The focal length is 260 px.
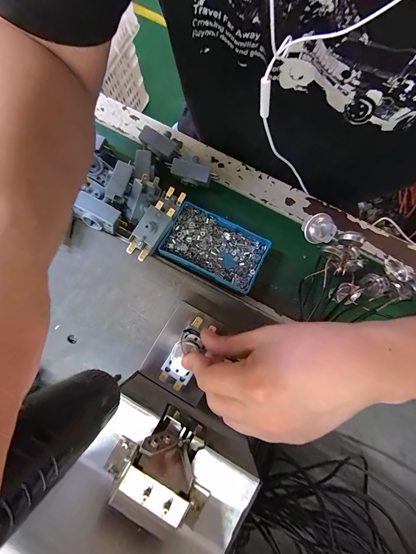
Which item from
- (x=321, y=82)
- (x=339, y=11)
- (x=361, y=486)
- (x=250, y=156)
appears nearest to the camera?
(x=339, y=11)

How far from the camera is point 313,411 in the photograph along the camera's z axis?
16.0cm

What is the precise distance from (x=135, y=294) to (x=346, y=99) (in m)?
0.268

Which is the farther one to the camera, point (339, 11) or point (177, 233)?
point (177, 233)

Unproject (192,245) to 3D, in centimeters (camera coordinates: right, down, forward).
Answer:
(-1.8, -3.8, 31.5)

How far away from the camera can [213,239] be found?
31.9cm

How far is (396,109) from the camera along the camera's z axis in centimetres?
20.9

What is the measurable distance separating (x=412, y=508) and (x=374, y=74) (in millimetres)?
384

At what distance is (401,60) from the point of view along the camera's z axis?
0.591 ft

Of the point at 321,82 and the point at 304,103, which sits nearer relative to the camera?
the point at 321,82

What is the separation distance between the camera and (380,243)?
327 mm

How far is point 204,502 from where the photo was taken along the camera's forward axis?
7.34 inches

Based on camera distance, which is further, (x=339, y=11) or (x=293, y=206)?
(x=293, y=206)

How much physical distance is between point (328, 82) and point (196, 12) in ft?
0.397

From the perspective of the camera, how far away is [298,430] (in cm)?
16.9

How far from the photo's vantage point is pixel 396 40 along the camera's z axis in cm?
17.1

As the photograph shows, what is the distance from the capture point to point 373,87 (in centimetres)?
20.1

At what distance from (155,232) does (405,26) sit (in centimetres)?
24.2

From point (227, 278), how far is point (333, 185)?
0.176 metres

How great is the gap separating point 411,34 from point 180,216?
233 mm

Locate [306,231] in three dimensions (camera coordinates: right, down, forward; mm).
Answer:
(94, -43, 249)

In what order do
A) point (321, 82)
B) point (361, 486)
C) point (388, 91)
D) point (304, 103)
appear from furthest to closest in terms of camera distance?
point (304, 103), point (361, 486), point (321, 82), point (388, 91)

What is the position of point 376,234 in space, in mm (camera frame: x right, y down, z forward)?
(212, -54, 328)
